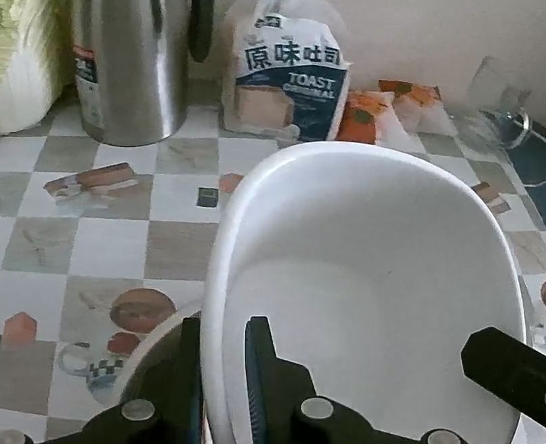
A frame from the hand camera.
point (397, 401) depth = 6.0 inches
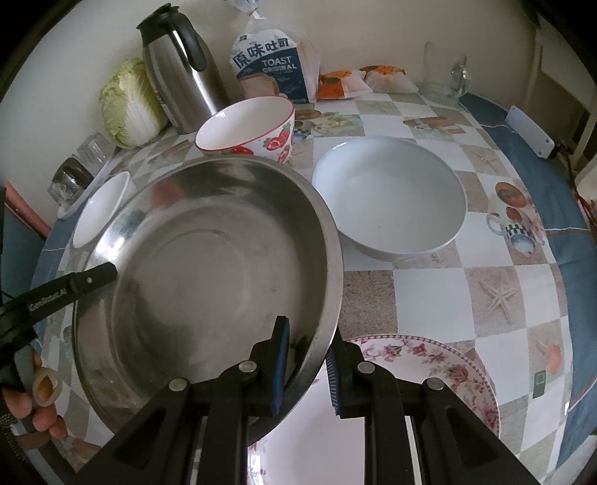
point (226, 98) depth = 13.6 inches
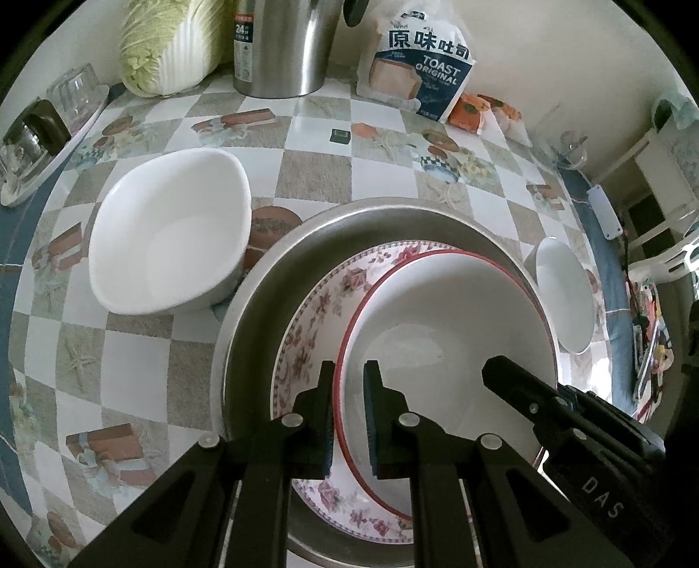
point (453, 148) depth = 11.2 inches
